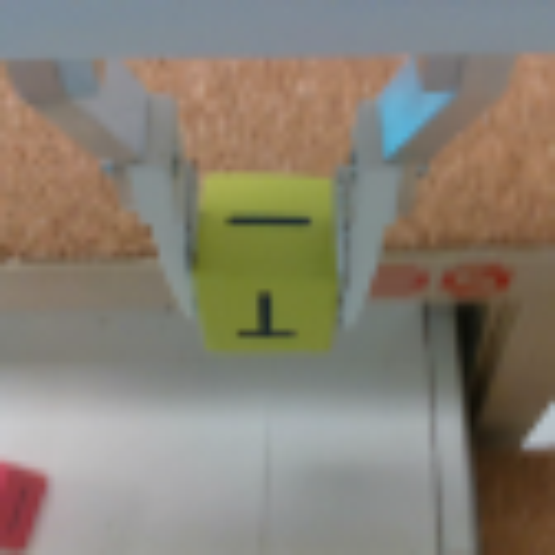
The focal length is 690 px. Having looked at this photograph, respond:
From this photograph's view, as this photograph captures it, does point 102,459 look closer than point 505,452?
Yes

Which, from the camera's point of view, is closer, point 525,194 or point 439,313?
point 525,194

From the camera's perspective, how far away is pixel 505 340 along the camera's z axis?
0.285 m

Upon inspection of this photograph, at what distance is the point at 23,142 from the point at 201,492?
166mm

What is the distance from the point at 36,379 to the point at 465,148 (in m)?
0.235

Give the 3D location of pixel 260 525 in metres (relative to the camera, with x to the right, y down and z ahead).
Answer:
(-0.010, 0.106, 0.300)

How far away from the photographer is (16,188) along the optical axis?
25.0 centimetres

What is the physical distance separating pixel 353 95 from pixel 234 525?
0.613ft

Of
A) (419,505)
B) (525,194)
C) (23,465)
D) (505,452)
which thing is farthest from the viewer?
(505,452)

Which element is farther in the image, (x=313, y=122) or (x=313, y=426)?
(x=313, y=426)

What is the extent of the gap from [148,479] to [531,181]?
0.679ft

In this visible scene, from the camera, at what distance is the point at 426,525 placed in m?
0.291

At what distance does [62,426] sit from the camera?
33.1 centimetres

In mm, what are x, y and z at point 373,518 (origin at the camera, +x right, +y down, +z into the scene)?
(38, 102, 295)

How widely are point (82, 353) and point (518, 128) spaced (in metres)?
0.231

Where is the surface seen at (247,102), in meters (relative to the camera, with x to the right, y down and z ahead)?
(-0.012, -0.060, 0.237)

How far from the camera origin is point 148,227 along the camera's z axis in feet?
0.797

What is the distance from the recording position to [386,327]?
0.334 m

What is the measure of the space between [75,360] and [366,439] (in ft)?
0.485

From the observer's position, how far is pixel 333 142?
23.5 centimetres

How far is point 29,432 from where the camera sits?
13.07 inches

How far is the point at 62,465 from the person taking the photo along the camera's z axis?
0.323m

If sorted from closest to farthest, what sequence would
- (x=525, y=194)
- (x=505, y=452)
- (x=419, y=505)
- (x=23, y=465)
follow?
(x=525, y=194), (x=419, y=505), (x=23, y=465), (x=505, y=452)
